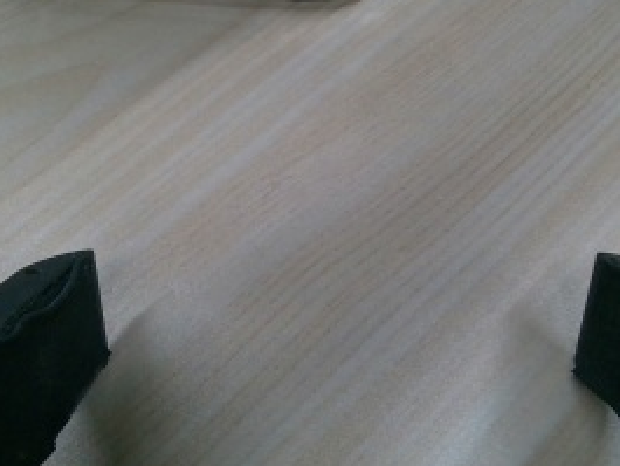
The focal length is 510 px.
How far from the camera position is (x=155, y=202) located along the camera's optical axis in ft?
0.376

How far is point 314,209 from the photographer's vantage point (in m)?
0.115

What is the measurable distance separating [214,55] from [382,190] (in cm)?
5.9

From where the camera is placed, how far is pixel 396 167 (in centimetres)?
12.1

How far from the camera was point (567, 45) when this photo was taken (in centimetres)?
14.0

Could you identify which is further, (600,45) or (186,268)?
(600,45)

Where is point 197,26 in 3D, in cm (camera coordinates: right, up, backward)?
(-3.1, 5.7, -14.0)

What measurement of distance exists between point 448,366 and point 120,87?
0.103m

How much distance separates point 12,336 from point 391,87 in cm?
10.4

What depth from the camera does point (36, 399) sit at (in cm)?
6.6

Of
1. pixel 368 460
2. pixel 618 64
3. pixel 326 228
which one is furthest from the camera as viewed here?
pixel 618 64

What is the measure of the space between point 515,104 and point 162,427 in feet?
0.365

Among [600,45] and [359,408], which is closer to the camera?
[359,408]

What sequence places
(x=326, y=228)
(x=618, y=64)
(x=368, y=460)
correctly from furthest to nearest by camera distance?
(x=618, y=64) → (x=326, y=228) → (x=368, y=460)

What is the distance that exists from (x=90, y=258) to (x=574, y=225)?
10.0 cm

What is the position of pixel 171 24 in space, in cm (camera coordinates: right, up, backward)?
(-3.8, 5.8, -14.1)

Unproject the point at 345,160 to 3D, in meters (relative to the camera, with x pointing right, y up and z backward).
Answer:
(0.008, 0.017, -0.121)

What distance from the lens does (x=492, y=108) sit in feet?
0.424

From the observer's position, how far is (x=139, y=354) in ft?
0.325

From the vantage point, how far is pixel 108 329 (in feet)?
0.332

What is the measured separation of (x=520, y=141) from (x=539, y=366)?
0.055 metres

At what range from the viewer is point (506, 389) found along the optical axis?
9.8cm

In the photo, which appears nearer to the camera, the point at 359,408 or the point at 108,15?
the point at 359,408
